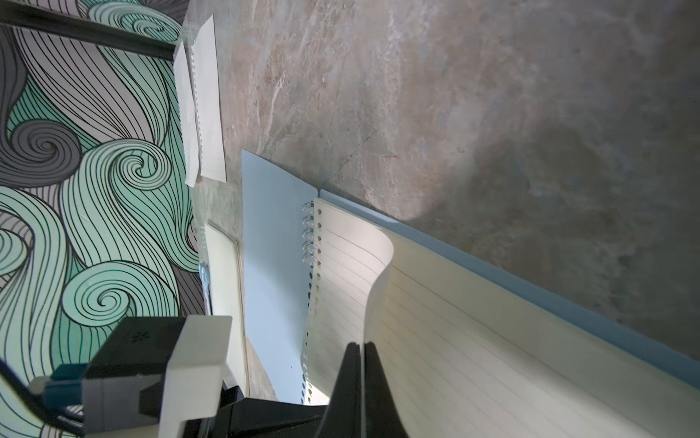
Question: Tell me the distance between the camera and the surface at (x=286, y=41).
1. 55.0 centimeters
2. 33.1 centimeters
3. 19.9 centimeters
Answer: 3

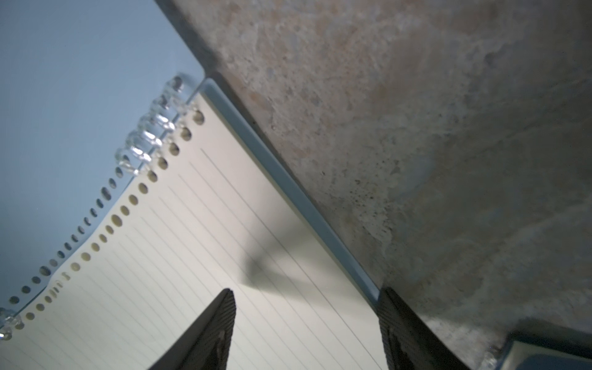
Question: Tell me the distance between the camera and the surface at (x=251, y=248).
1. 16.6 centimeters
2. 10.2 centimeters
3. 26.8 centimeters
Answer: 2

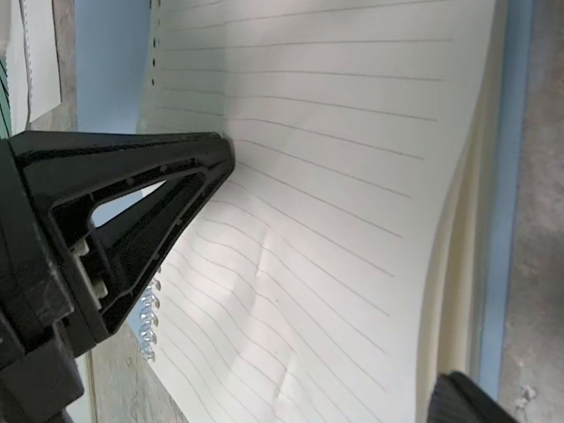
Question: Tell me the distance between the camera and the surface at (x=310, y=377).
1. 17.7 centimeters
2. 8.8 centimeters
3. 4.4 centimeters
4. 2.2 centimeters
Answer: 1

